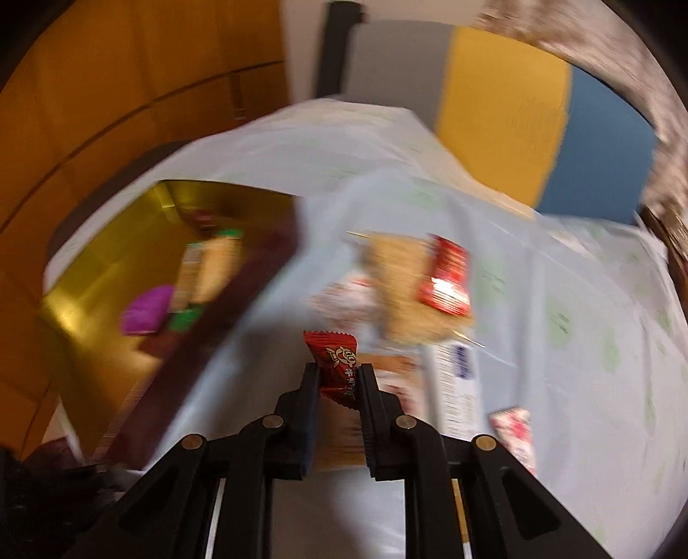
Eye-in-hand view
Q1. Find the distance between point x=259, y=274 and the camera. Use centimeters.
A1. About 20.8 cm.

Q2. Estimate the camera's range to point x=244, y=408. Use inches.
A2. That's 6.6 in.

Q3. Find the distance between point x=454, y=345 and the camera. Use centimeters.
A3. I'd say 19.0 cm.

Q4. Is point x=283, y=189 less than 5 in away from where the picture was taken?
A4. nope

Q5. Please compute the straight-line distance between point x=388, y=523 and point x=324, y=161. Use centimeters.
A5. Close to 43.2 cm.

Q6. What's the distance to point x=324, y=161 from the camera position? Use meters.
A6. 0.366 m from the camera.

